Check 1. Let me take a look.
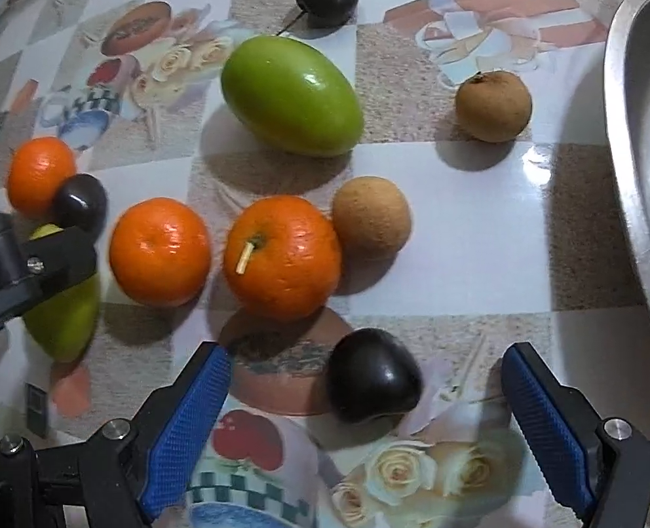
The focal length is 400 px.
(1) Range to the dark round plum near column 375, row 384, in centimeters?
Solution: Roughly 10 cm.
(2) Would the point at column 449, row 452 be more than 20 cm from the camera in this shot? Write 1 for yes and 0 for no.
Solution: 0
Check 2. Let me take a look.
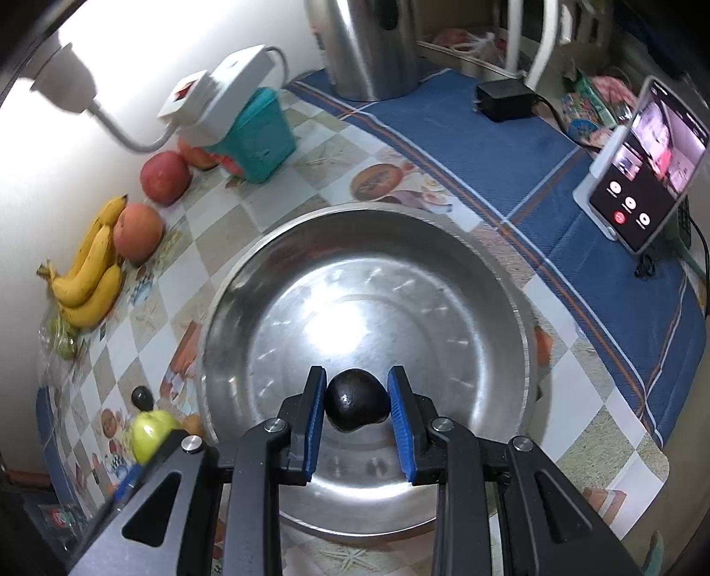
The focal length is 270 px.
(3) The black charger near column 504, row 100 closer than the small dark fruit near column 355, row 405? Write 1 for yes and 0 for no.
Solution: 0
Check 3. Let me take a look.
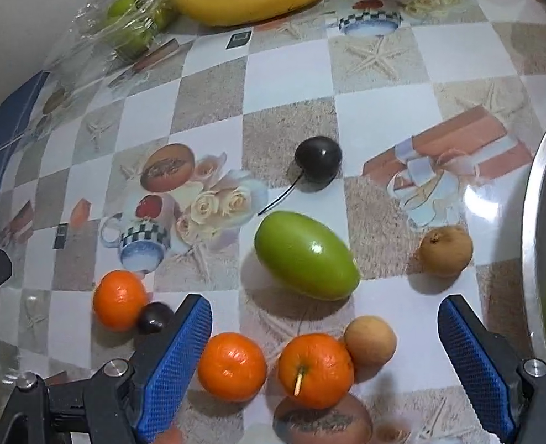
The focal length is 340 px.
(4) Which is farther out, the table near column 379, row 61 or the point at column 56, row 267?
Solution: The point at column 56, row 267.
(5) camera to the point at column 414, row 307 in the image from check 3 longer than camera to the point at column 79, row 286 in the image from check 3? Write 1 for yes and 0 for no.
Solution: 0
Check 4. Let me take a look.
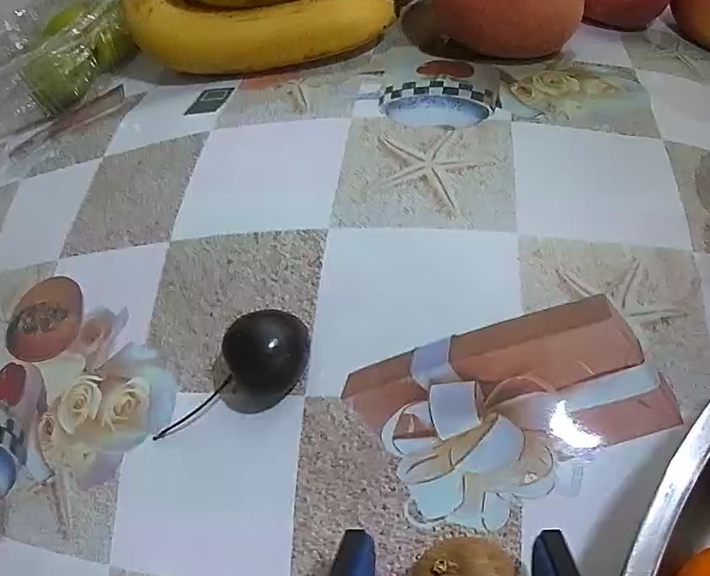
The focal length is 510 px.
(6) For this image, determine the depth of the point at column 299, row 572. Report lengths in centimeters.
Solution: Roughly 13 cm.
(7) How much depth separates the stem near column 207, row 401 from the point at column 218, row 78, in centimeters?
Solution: Roughly 10 cm.
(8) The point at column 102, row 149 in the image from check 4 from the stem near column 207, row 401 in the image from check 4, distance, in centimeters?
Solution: Roughly 17 cm.
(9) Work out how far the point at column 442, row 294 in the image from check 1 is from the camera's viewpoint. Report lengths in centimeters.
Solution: Roughly 12 cm.
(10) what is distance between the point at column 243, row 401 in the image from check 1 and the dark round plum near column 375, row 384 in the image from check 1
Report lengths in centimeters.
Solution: Roughly 5 cm.
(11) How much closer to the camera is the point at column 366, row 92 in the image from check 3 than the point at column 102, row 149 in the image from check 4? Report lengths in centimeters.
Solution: 4 cm.
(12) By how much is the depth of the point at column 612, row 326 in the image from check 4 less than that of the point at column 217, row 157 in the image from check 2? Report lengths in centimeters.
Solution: 8 cm.
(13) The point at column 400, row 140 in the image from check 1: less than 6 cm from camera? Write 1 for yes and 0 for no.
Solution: 0
